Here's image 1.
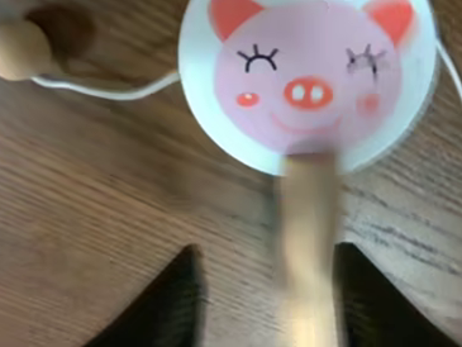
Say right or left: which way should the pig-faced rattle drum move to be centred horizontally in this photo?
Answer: Left.
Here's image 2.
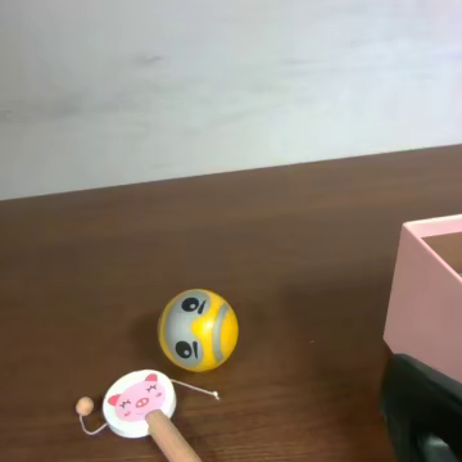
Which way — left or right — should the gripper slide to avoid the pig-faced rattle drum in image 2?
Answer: Right.
